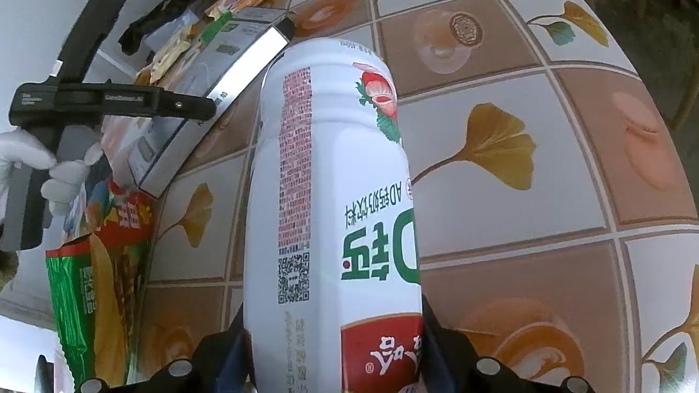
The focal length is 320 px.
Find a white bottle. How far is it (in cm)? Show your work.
Location: (335, 215)
Opposite edges: (243, 281), (421, 300)
Size in the image = sqrt((421 - 243)^2 + (300 - 281)^2) = 179 px
Physical size ≈ 5.6 cm
Distance from the camera = focal length * physical size / size in the image = 320 * 5.6 / 179 = 10.0 cm
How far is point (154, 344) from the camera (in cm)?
19.3
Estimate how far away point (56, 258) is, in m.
0.114
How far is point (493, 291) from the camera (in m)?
0.112
